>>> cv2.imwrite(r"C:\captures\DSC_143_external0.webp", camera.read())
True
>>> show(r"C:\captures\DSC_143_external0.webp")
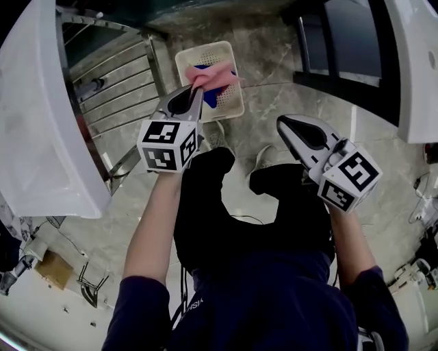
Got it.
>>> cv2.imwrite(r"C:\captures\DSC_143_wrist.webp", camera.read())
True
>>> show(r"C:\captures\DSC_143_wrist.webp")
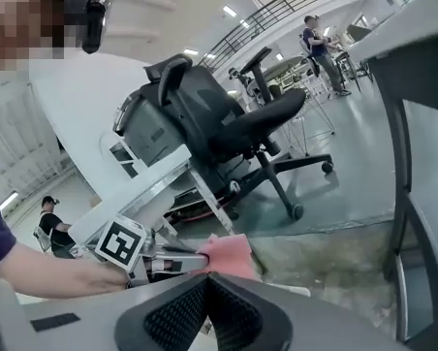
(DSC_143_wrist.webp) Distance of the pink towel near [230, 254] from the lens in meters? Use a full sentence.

Seen from the camera, the pink towel near [230, 254] lies at a depth of 0.257 m.

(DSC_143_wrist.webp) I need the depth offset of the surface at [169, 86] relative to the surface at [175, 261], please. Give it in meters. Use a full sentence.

From the viewpoint, the surface at [169, 86] is farther than the surface at [175, 261] by approximately 0.257 m.

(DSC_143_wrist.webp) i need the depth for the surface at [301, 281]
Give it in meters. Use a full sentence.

The surface at [301, 281] sits 0.551 m from the camera.

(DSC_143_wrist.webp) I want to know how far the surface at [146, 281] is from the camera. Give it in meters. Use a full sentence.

From where the picture was taken, the surface at [146, 281] is about 0.186 m away.

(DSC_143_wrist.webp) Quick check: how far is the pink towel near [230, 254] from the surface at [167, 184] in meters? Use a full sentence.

distance from the pink towel near [230, 254] to the surface at [167, 184] is roughly 0.302 m

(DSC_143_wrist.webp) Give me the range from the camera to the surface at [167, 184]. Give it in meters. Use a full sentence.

The surface at [167, 184] sits 0.459 m from the camera.

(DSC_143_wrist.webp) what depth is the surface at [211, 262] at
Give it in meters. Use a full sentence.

The z-distance from the camera to the surface at [211, 262] is 0.256 m.

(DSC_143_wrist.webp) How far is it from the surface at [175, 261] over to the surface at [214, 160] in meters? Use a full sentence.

The surface at [175, 261] and the surface at [214, 160] are 0.492 m apart.

